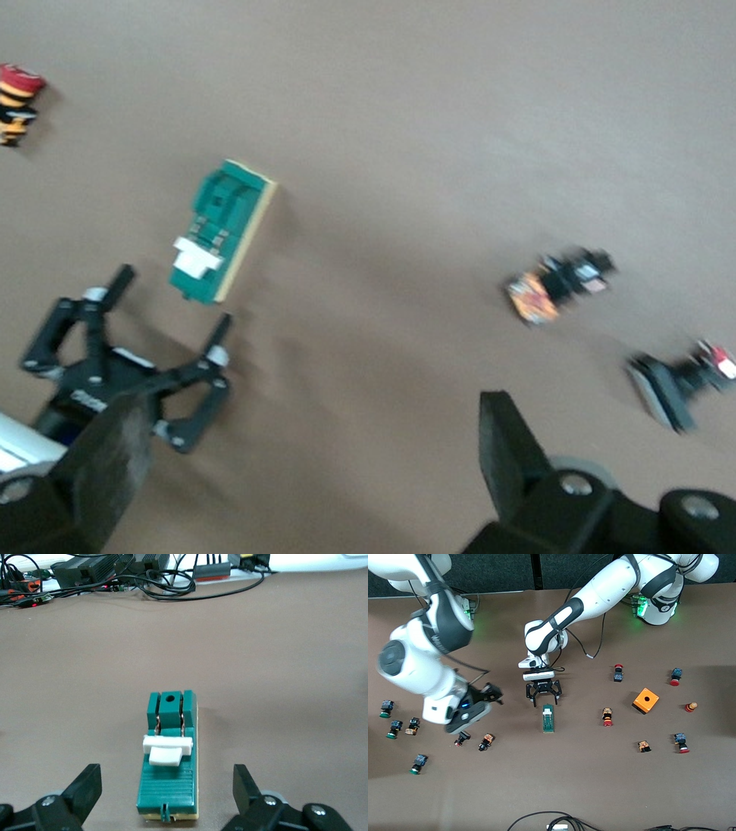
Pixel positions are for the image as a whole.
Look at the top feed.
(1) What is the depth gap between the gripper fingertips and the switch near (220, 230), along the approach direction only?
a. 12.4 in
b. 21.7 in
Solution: a
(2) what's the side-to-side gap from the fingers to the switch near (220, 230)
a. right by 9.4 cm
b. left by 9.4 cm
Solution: b
